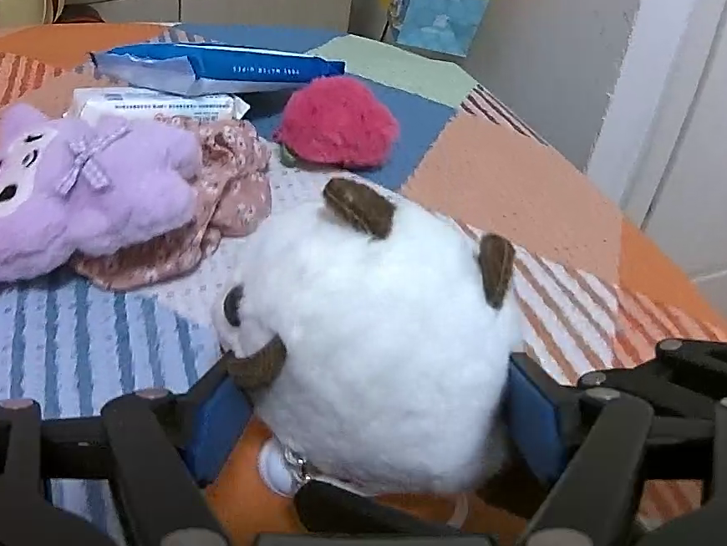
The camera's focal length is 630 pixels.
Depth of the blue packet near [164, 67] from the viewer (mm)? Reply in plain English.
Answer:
The range from the camera to the blue packet near [164, 67] is 272 millimetres.
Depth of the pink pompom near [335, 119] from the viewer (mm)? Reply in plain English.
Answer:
The range from the camera to the pink pompom near [335, 119] is 300 millimetres.
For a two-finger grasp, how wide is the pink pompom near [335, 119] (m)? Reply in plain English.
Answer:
Side to side, the width of the pink pompom near [335, 119] is about 0.056 metres.
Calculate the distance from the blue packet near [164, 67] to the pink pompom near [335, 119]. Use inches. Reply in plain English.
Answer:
The blue packet near [164, 67] and the pink pompom near [335, 119] are 3.4 inches apart.
